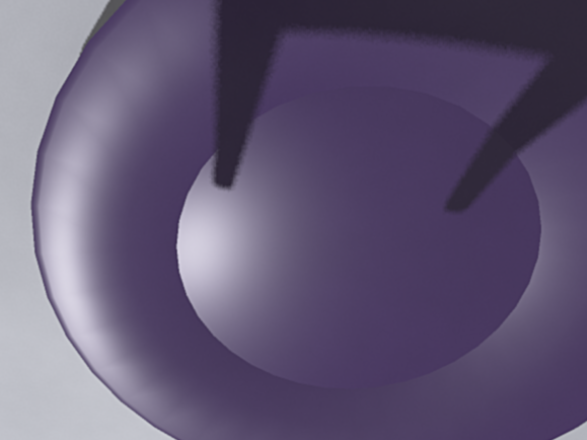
The scene depth at the plate seen at column 366, row 214 is 176 millimeters.
Comparing how far the spot at pixel column 402, row 225 and the spot at pixel column 197, row 381 are from the camera, the farther is the spot at pixel column 197, row 381.
Of the spot at pixel column 400, row 139 and the spot at pixel column 105, row 365, the more distant from the viewpoint is the spot at pixel column 105, row 365.
The camera is separated from the spot at pixel column 145, row 341 by 195 millimeters.
The camera sees the spot at pixel column 150, row 288 at a depth of 186 millimeters.
The spot at pixel column 491, row 367 sits 207 millimeters from the camera.
The spot at pixel column 105, row 365 and the spot at pixel column 145, row 341 sit about 21 millimeters from each other.
The segment joining the spot at pixel column 402, row 225 and the plate seen at column 366, row 214 has a length of 14 millimeters.
